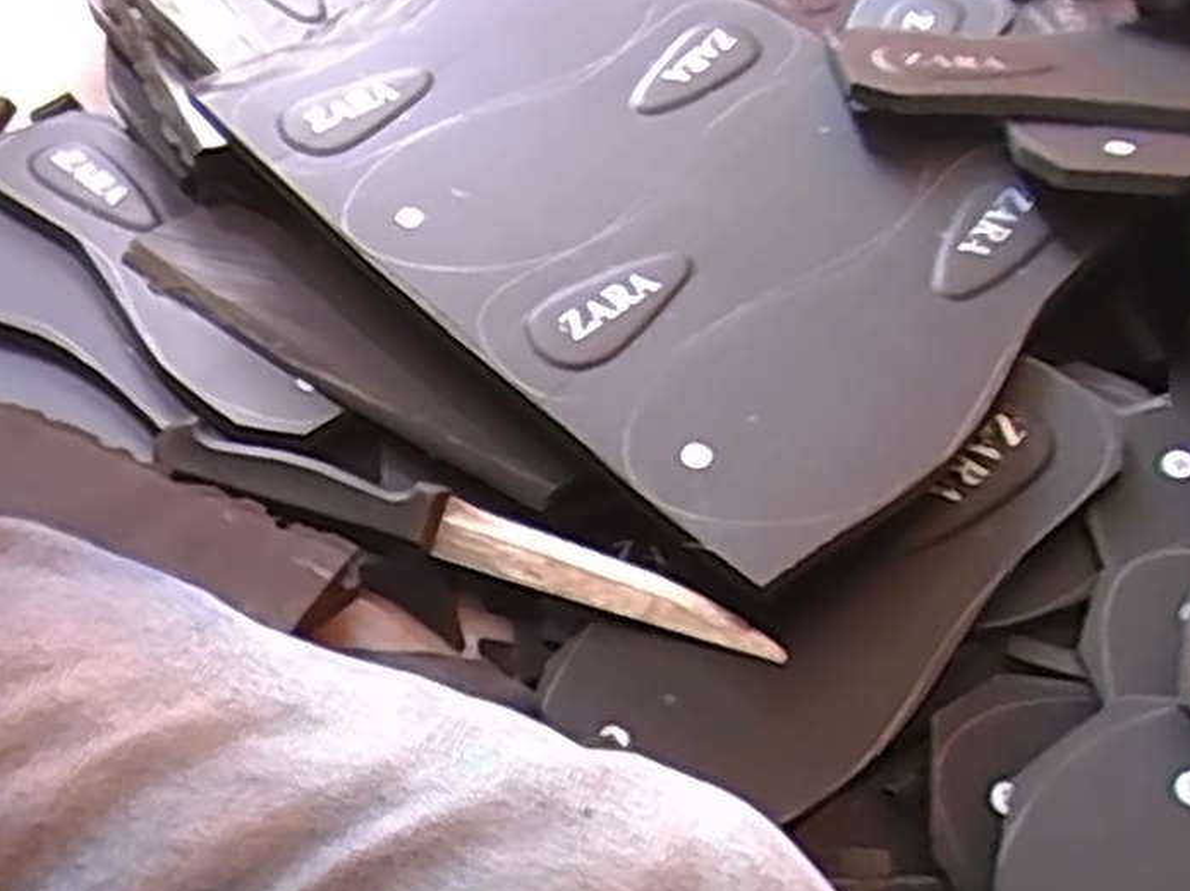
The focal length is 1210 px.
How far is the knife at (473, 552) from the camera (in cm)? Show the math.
Opposite edges: (159, 432), (768, 635)
Actual span across the view ≈ 25.1 cm
Apparent span = sqrt((768 - 159)^2 + (635 - 432)^2) = 642 px
Depth = focal length * actual span / apparent span = 1210 * 25.1 / 642 = 47.3 cm
